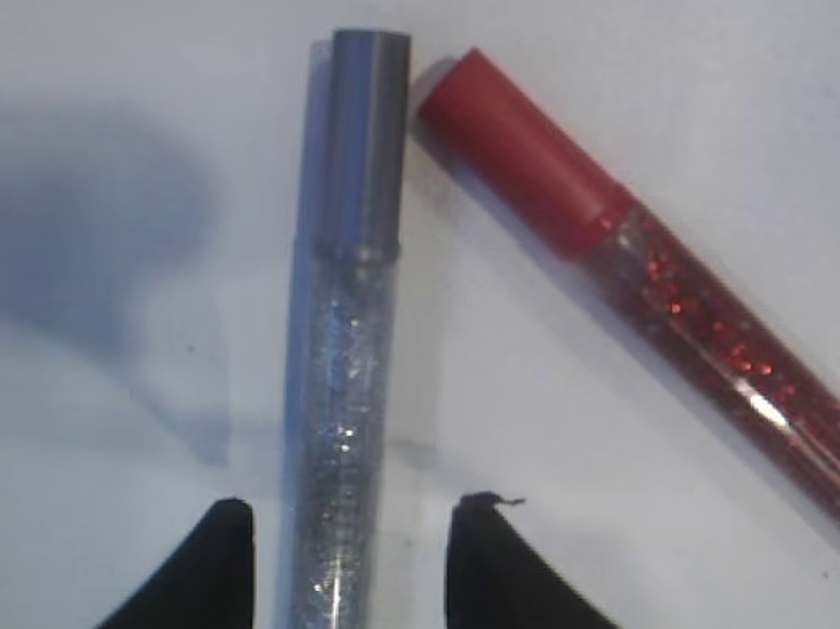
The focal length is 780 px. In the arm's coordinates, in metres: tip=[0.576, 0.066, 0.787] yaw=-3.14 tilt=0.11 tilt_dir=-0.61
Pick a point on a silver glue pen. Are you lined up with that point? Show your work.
Silver glue pen: at (344, 420)
Spot straight below the gripper: (356, 511)
Offset right in the picture ≈ -0.002 m
Offset up in the picture ≈ 0.016 m
Picture right, in the arm's axes = (cos(yaw), sin(yaw)) = (cos(-3.14), sin(-3.14)) = (-1.000, -0.002)
Picture up, in the arm's axes = (-sin(yaw), cos(yaw)) = (0.002, -1.000)
Move = offset right × picture right + offset up × picture up = -0.002 × (-1.000, -0.002) + 0.016 × (0.002, -1.000) = (0.002, -0.016) m
Target = tip + move = (0.576, 0.066) + (0.002, -0.016) = (0.578, 0.050) m
Distance to move = √(0.002² + (-0.016)²) = 0.016 m
Lined up (within 0.02 m)? 0.016 < 0.02, so yes
